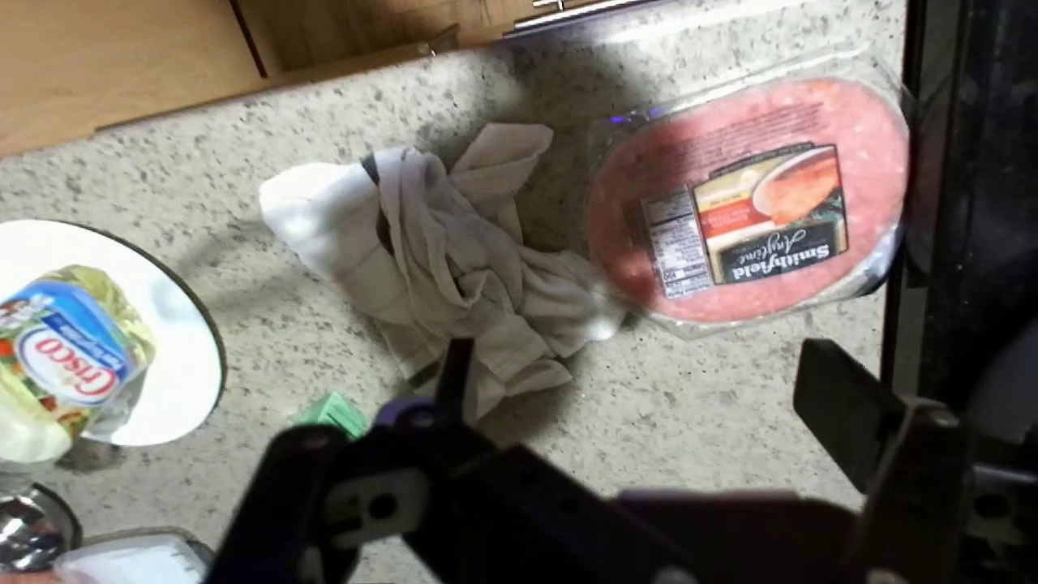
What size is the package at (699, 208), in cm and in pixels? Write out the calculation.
True size ~ 22.0 cm
Opposite edges: (586, 237), (908, 156)
Apparent size = sqrt((908 - 586)**2 + (237 - 156)**2) = 332 px
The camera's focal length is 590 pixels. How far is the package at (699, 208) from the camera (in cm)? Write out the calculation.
Distance = focal length * true size / apparent size = 590 * 22.0 / 332 = 39.1 cm
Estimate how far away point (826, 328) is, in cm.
47.1
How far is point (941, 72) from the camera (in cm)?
36.1
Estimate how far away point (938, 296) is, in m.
0.403
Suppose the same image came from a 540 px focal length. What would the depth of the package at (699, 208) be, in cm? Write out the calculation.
Distance = focal length * true size / apparent size = 540 * 22.0 / 332 = 35.8 cm
